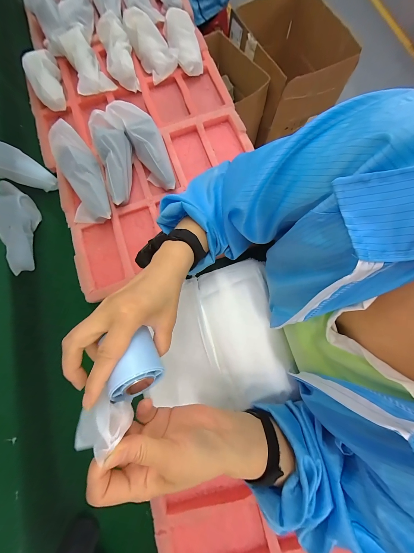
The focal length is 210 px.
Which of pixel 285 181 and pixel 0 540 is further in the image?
pixel 0 540

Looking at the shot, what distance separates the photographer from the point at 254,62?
0.890m

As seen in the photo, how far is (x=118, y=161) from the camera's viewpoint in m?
0.419

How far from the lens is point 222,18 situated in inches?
41.88

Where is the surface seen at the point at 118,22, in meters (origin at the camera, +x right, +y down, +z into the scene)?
(-0.209, -0.599, 0.489)

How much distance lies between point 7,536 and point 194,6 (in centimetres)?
173.3

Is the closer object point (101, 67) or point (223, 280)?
point (223, 280)

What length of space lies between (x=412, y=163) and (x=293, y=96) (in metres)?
1.045

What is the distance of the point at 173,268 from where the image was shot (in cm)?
24.9

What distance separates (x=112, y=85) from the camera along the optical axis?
0.506 metres

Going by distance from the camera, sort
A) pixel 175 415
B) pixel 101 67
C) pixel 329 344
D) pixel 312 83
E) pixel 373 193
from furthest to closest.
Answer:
pixel 312 83
pixel 101 67
pixel 329 344
pixel 175 415
pixel 373 193

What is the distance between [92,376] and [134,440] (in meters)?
0.064

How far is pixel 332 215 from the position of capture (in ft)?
0.625

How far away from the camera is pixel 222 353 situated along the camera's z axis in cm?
37.5

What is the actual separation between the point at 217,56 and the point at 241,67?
0.377 ft

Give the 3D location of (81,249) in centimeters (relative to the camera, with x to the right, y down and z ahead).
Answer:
(-25.9, -5.7, 42.8)

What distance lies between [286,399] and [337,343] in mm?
153

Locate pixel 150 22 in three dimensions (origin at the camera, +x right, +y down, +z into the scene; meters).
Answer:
(-0.136, -0.612, 0.499)

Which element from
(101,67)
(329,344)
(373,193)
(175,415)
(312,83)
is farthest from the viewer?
(312,83)

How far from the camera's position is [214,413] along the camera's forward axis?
0.757 ft

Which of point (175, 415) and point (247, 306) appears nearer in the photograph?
point (175, 415)

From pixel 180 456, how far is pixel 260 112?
1.204m

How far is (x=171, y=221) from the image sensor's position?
13.48 inches
